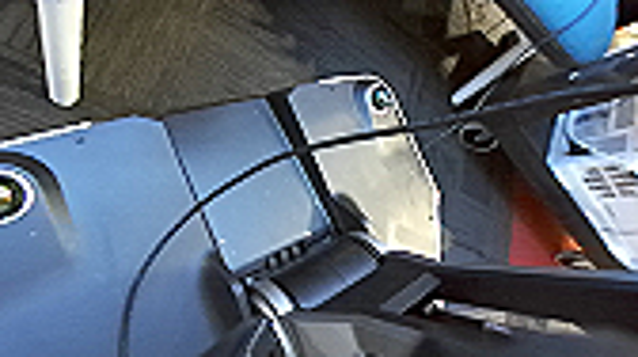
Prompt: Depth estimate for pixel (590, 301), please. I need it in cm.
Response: 23.4 centimeters

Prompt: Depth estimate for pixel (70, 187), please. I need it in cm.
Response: 34.0 centimeters

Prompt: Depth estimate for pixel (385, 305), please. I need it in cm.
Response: 32.2 centimeters

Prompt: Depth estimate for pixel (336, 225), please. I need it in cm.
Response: 52.3 centimeters

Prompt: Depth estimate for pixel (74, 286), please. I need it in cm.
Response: 32.8 centimeters

